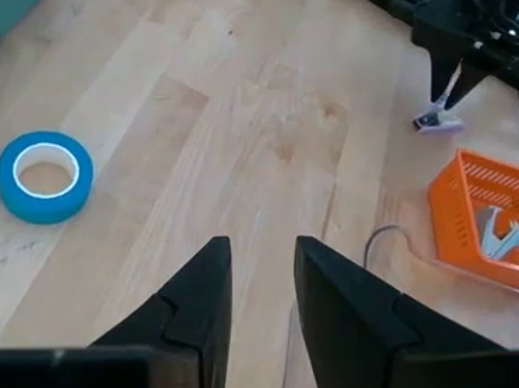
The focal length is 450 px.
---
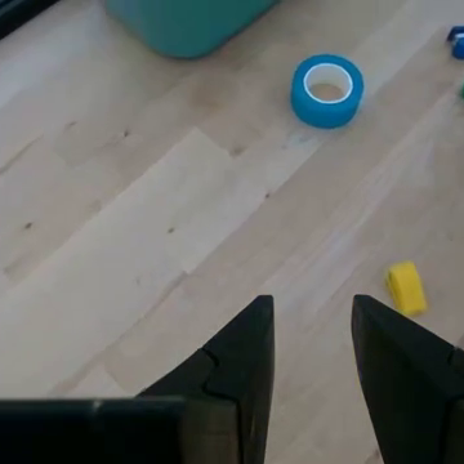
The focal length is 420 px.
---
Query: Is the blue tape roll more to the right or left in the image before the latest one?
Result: left
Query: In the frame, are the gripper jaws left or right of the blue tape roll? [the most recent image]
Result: left
